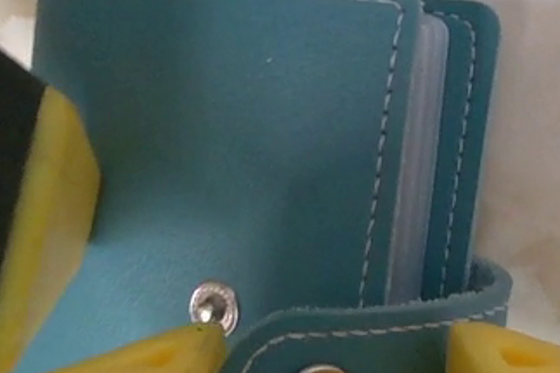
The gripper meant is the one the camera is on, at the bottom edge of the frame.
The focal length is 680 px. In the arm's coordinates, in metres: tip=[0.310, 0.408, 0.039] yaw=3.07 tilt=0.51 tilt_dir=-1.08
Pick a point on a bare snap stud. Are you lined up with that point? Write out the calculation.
Bare snap stud: at (214, 304)
Going straight down, the gripper lands at: (337, 355)
Error right in the picture ≈ -0.021 m
Error up in the picture ≈ 0.003 m
Picture right, in the arm's axes = (cos(yaw), sin(yaw)) = (cos(3.07), sin(3.07)) = (-0.997, 0.072)
Picture up, in the arm's axes = (-sin(yaw), cos(yaw)) = (-0.072, -0.997)
Move = error right × picture right + error up × picture up = -0.021 × (-0.997, 0.072) + 0.003 × (-0.072, -0.997) = (0.021, -0.005) m
New position = tip + move = (0.310, 0.408) + (0.021, -0.005) = (0.331, 0.403) m
Distance to move = √(0.021² + (-0.005)²) = 0.022 m
Lined up (within 0.02 m)? 0.022 ≥ 0.02, so no
